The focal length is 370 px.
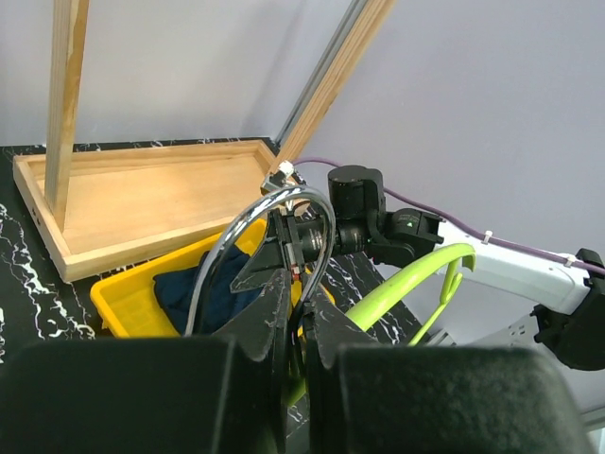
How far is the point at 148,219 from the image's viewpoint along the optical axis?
0.72m

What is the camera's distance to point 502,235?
804mm

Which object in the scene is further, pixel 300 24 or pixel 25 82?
pixel 300 24

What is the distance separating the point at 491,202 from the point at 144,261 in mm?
724

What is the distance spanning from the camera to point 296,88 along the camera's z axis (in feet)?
3.43

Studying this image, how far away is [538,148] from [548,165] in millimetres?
39

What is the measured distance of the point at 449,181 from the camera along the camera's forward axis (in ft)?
2.79

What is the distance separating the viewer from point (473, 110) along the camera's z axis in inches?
31.00

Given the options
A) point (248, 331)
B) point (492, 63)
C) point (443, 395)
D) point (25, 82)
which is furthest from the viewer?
point (492, 63)

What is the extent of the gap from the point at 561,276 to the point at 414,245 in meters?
0.17

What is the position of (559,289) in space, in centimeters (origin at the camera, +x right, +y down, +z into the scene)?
(30.2, 7.0, 43.1)

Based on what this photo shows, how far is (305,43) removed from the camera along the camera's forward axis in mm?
922

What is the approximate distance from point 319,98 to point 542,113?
448 millimetres

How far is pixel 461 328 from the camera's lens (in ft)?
2.99

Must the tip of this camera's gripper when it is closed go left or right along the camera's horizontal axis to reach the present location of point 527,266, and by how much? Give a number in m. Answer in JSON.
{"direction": "right", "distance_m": 0.270}

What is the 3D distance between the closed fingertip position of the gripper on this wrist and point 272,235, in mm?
340

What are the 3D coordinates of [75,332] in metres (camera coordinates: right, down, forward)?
(-0.337, 0.150, 0.538)

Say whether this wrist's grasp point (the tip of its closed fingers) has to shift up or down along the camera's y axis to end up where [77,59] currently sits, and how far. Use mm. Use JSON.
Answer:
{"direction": "up", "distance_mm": 216}

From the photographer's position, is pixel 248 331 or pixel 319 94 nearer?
pixel 248 331

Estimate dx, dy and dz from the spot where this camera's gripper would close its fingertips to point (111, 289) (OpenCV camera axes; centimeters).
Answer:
(-29.0, 7.1, 40.5)

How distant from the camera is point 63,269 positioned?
0.56 metres

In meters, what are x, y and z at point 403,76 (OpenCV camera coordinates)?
(0.235, -0.365, 0.868)

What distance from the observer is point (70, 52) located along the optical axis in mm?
408

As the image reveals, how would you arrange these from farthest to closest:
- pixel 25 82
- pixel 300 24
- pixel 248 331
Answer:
pixel 300 24, pixel 25 82, pixel 248 331

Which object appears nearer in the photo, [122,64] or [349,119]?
[122,64]

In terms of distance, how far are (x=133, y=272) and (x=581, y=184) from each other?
2.690ft

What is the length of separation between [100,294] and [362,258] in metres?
0.63
